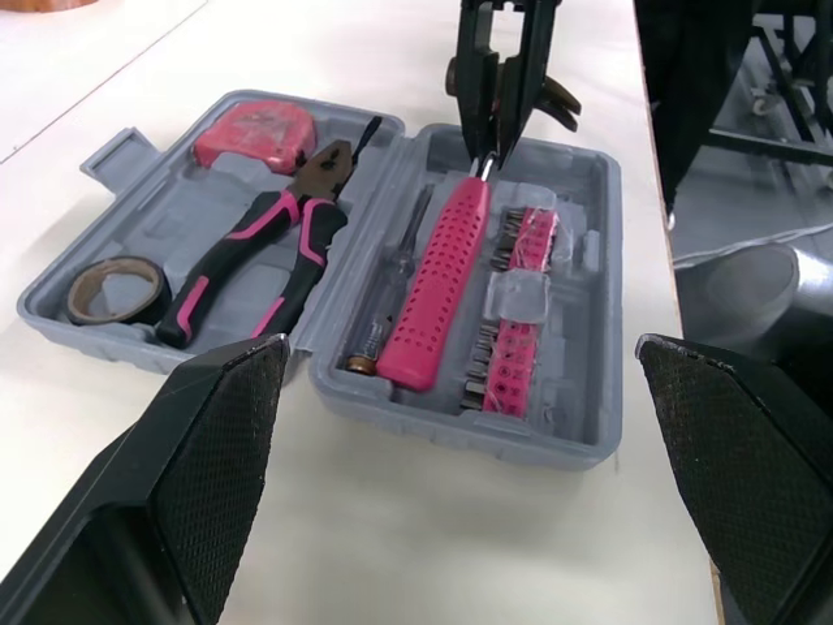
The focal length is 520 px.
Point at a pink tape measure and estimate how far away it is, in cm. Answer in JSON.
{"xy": [262, 132], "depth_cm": 29.8}
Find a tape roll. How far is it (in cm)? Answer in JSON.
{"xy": [109, 288], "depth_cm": 23.1}
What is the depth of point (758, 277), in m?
0.35
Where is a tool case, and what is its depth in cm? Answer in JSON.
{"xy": [132, 195], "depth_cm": 26.0}
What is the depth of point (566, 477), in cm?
19.5
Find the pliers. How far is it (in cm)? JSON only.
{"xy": [229, 259], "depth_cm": 24.0}
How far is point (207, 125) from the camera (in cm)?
30.7
